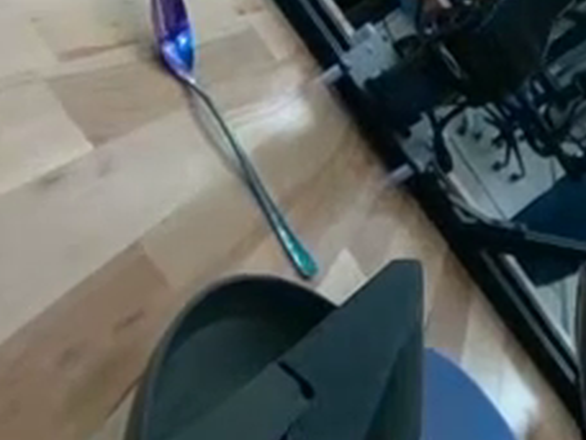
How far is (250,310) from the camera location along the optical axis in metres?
0.39

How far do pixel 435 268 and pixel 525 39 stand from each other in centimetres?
21.2

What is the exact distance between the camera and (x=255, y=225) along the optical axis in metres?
0.49

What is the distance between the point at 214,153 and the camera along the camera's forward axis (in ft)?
1.64

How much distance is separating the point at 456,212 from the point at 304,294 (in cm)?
39.5

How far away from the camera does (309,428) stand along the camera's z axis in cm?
6.6

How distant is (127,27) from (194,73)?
0.181 ft

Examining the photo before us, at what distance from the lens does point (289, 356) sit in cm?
8.1

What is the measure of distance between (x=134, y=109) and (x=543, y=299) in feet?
1.80

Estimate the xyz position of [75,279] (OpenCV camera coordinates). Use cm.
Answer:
(-8.3, 2.2, 34.9)

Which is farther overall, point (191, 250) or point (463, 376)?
point (191, 250)

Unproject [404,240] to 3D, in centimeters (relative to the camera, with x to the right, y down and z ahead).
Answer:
(9.4, 1.7, 68.9)

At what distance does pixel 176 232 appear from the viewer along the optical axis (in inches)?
16.68

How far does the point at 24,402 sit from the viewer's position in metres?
0.30

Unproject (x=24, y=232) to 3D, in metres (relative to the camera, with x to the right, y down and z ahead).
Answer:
(-0.100, 0.004, 0.341)

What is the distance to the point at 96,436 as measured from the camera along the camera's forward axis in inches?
12.35

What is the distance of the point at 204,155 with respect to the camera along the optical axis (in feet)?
1.61

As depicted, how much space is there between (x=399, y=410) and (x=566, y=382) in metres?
0.78

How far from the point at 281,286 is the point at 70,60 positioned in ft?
0.51
